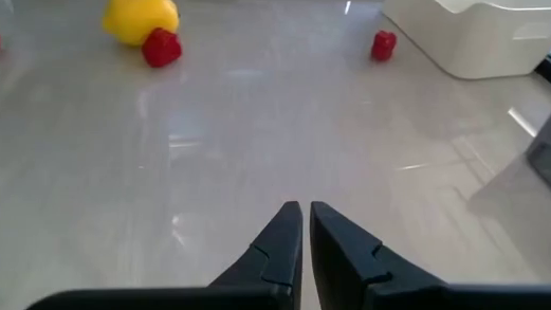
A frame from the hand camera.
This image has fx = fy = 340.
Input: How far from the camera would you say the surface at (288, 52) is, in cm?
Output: about 37.2 cm
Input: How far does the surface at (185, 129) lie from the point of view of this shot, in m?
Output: about 0.271 m
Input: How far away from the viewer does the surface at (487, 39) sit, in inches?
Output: about 13.1 in
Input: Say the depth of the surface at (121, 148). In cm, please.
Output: about 25.1 cm
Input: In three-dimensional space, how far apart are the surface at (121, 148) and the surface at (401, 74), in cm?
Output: about 28.3 cm
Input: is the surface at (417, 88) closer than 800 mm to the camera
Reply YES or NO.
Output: YES
